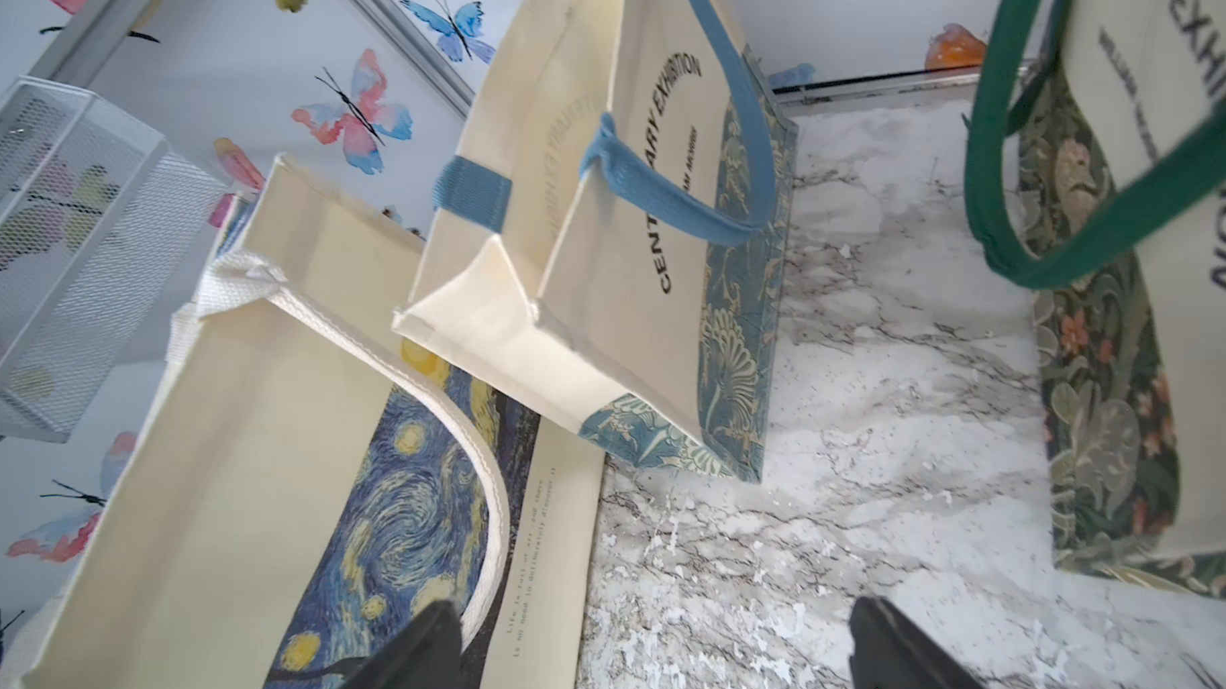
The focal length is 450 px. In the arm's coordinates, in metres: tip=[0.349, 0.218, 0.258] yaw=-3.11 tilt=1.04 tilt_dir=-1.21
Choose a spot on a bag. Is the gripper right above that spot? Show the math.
Bag: pixel (276, 461)
Where the gripper would land: (834, 634)
Offset right in the picture: about -0.205 m
Offset up in the picture: about 0.067 m
Picture right, in the arm's axes = (cos(yaw), sin(yaw)) = (cos(-3.11), sin(-3.11)) = (-1.000, -0.032)
Picture up, in the arm's axes = (-sin(yaw), cos(yaw)) = (0.032, -1.000)
Move = offset right * picture right + offset up * picture up = -0.205 * (-1.000, -0.032) + 0.067 * (0.032, -1.000) = (0.207, -0.060) m
Target = tip + move = (0.349, 0.218) + (0.207, -0.060) = (0.556, 0.158) m
Distance to move = sqrt(0.207^2 + (-0.060)^2) = 0.216 m
Lined up (within 0.02 m)? 0.216 >= 0.02, so no
